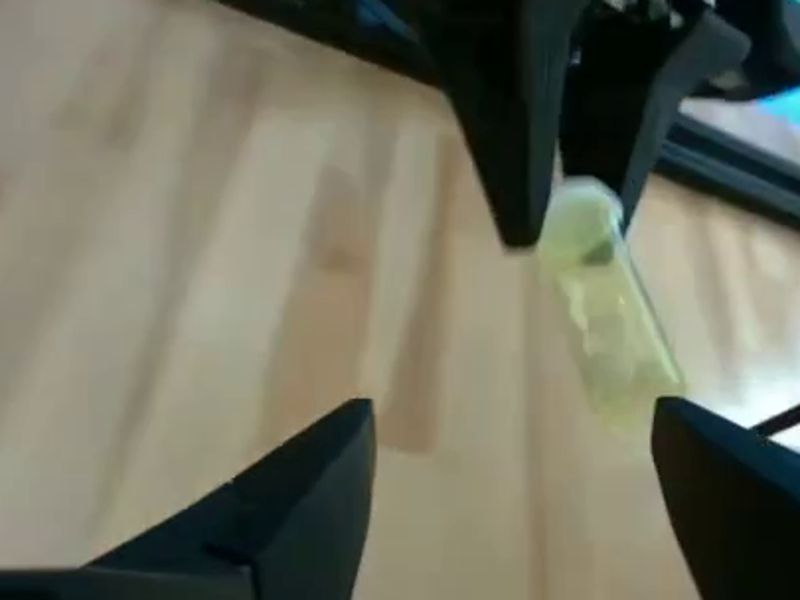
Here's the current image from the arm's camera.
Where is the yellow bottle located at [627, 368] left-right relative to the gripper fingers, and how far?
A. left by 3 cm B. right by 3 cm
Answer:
B.
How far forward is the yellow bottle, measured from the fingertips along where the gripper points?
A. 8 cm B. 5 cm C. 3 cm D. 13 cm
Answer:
B.
